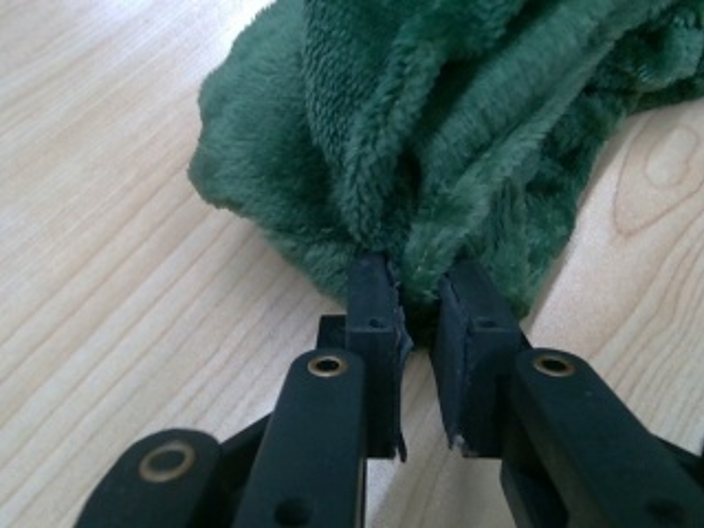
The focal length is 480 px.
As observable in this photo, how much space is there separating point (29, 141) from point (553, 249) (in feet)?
0.615

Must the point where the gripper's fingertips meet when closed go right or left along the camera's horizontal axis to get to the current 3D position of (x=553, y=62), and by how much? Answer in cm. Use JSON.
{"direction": "right", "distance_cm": 2.6}

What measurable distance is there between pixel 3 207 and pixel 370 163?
0.147 metres

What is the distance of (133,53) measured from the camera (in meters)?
0.194

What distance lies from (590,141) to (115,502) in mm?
127

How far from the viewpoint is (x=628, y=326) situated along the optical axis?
12.1 cm

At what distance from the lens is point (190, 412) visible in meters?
0.128

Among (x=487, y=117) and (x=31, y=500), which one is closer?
(x=487, y=117)

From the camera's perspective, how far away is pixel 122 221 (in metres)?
0.158

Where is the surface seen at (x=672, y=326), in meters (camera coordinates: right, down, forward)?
(0.081, 0.016, 0.119)

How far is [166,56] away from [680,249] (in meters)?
0.192

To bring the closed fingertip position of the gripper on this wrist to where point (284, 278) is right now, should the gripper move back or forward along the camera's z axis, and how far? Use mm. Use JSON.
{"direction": "forward", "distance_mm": 27}

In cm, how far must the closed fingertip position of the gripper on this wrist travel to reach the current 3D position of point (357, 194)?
3.0

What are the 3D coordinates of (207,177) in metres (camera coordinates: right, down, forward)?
(-0.032, -0.019, 0.106)

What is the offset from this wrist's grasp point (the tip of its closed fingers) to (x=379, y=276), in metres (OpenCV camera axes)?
(-0.007, -0.005, -0.022)

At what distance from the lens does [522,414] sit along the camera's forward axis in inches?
2.63

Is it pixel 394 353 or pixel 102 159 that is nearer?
pixel 394 353

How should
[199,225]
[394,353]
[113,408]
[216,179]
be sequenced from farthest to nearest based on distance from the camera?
1. [199,225]
2. [113,408]
3. [216,179]
4. [394,353]

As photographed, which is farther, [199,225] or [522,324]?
[199,225]

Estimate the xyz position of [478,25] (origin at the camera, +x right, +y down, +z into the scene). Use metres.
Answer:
(0.023, -0.044, 0.086)

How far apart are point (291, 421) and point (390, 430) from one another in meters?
0.025

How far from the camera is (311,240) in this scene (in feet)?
0.350

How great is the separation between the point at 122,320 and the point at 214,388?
38 mm

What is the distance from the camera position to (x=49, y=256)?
15.6 centimetres

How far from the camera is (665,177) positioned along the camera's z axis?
0.449 ft

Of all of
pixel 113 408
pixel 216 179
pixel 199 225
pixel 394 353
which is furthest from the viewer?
pixel 199 225

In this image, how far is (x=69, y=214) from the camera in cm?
16.3
